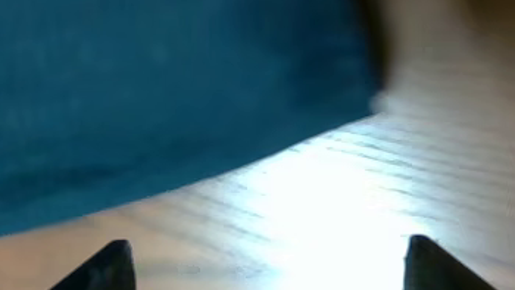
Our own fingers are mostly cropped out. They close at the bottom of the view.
| fingertip-to-large blue cloth at pixel (83, 36) distance (cm) | 11.1 |
